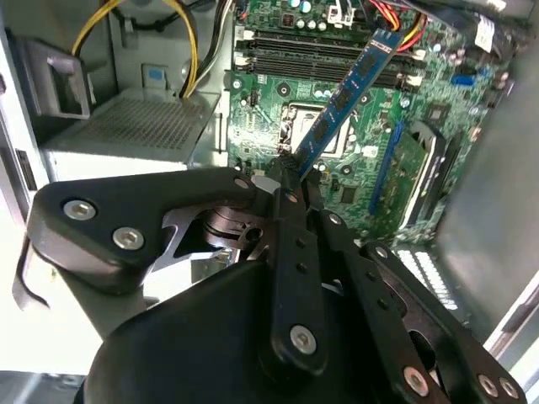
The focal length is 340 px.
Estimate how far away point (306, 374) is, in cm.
5.8
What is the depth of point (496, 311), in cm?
29.0
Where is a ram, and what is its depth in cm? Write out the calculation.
Pixel: (345, 97)
Opposite edges: (300, 167), (392, 31)
Size in pixels = sqrt((392 - 300)**2 + (167 - 31)**2) = 164 px
Real size ~ 6.8 cm
Depth = focal length * real size / size in pixels = 340 * 6.8 / 164 = 14.1 cm
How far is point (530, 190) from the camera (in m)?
0.26
